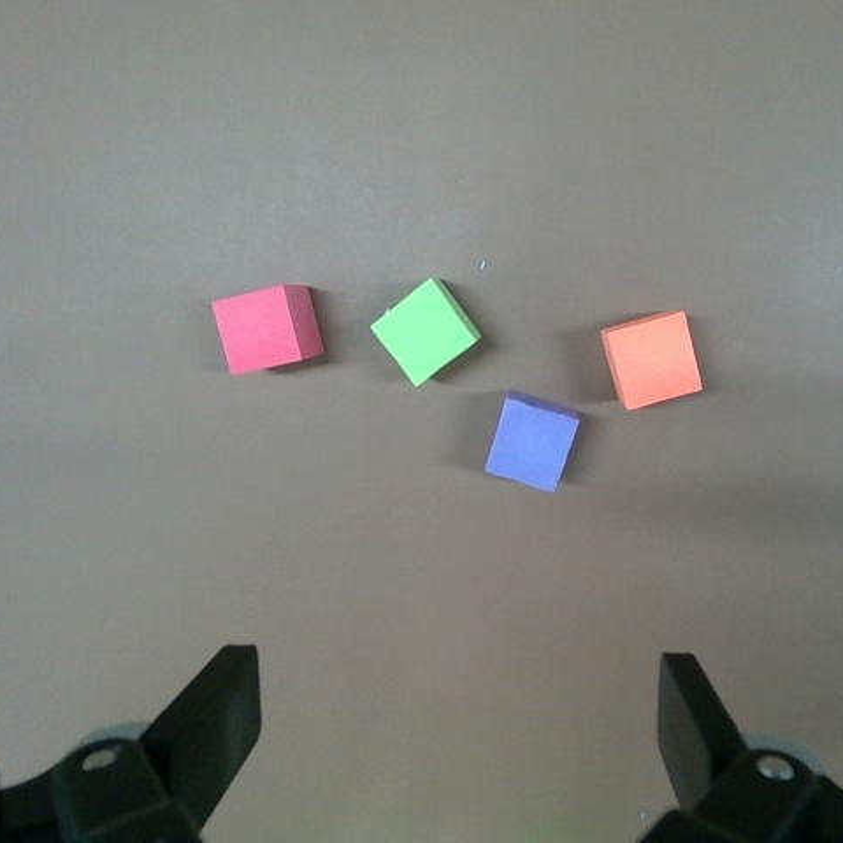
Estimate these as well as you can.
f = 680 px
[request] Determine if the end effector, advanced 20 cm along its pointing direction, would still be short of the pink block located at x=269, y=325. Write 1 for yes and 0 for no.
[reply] 1
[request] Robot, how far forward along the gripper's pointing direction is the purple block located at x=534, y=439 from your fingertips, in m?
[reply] Roughly 0.371 m.
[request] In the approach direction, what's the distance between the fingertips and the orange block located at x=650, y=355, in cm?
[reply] It's 35.7 cm.
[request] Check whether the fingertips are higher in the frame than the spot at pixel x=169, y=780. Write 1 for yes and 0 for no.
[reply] 1.
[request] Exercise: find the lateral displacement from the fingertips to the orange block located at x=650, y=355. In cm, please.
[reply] 12.1 cm to the right, more or less.
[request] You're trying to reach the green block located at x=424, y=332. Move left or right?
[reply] The answer is left.
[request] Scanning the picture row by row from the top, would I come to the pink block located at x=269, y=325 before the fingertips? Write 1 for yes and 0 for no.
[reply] 1.
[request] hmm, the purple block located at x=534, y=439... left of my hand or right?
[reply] That's right.
